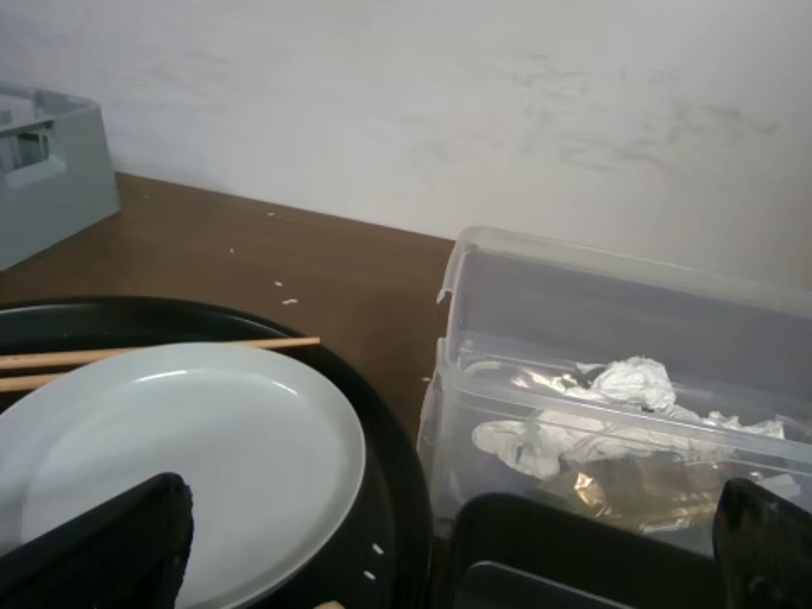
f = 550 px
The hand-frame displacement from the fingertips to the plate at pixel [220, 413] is 5.5 inches to the left, 5.0 inches down and 7.9 inches forward.
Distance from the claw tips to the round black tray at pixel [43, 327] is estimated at 15.2 inches.
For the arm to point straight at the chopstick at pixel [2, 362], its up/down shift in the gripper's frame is 3.8 inches down.
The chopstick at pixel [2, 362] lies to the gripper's left.
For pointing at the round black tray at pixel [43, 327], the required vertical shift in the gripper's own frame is down.
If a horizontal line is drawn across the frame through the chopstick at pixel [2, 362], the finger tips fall below it.
